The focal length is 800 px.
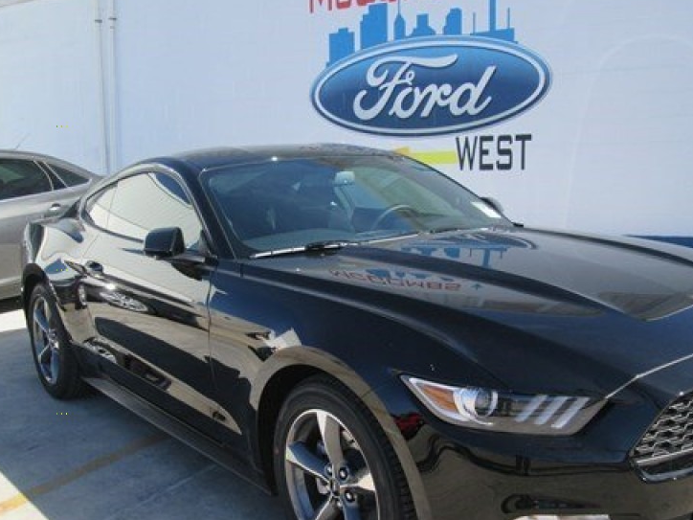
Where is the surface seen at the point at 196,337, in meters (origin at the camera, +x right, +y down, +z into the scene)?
(-0.63, 0.33, 3.33)

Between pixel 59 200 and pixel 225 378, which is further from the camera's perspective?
pixel 59 200

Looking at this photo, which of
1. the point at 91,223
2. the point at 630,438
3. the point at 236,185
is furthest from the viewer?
the point at 91,223

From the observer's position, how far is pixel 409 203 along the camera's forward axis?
3.89 meters

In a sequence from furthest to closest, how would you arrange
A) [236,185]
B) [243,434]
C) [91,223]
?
1. [91,223]
2. [236,185]
3. [243,434]

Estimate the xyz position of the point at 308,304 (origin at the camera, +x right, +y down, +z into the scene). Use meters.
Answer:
(-0.13, 0.16, 2.81)

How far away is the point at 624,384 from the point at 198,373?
1829 millimetres

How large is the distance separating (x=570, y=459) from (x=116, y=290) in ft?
8.53

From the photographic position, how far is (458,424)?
2.25m

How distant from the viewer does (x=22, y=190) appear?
24.8 ft

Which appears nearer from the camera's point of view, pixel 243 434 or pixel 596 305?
pixel 596 305

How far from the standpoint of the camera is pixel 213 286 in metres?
3.26

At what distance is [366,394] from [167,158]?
2.11 m

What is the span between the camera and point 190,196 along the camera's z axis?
12.0ft

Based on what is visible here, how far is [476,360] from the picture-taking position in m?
2.28

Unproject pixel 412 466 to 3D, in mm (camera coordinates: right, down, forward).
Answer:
(194, 610, 2321)

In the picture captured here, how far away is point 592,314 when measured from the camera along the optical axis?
8.18 ft

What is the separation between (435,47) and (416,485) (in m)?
6.49

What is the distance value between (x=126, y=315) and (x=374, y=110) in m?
5.30

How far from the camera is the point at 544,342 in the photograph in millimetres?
2316

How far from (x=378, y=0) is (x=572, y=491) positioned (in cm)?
717

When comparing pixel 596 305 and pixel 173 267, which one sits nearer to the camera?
pixel 596 305

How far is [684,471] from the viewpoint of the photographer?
7.16ft
